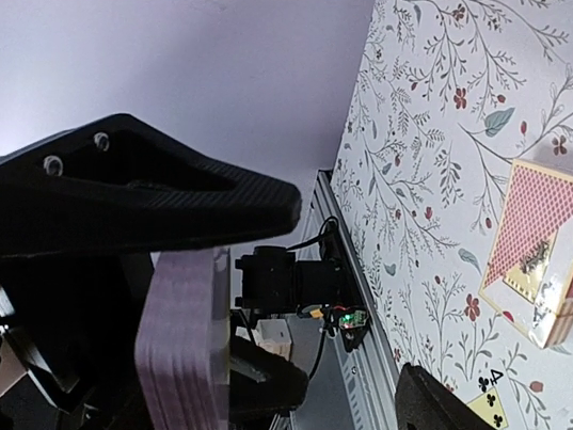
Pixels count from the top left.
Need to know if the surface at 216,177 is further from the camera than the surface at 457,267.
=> no
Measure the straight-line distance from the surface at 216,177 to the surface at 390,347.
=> 337 millimeters
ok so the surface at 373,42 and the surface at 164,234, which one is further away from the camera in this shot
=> the surface at 373,42
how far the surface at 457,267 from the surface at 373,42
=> 303 millimeters
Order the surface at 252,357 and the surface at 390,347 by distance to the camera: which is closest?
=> the surface at 252,357
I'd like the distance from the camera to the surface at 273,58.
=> 513 millimeters
